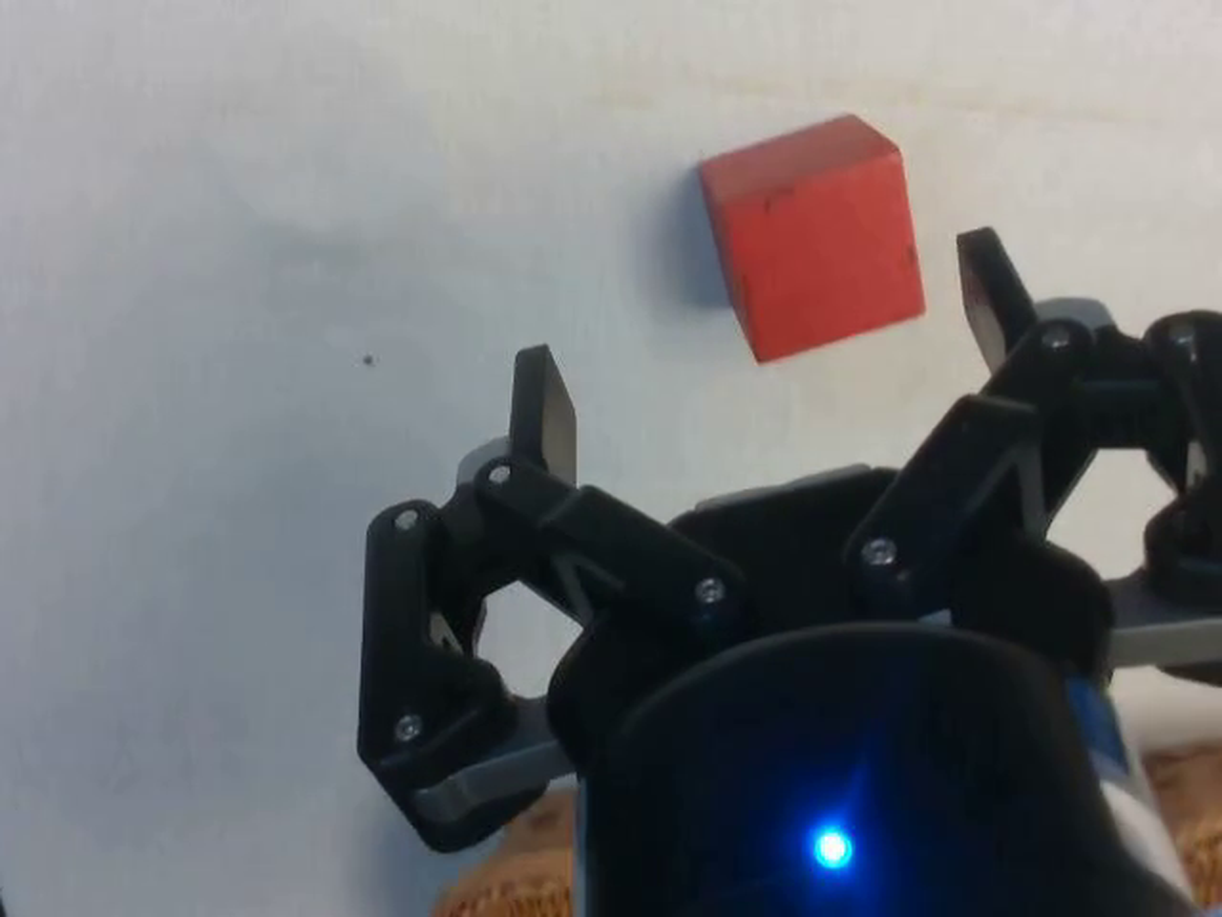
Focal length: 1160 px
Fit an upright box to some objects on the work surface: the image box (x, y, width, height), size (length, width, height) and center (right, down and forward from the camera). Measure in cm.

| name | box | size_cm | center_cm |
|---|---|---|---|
| red cube | [701, 117, 223, 244] | [5.2, 5.0, 5.0] | [5.6, -6.7, 34.3] |

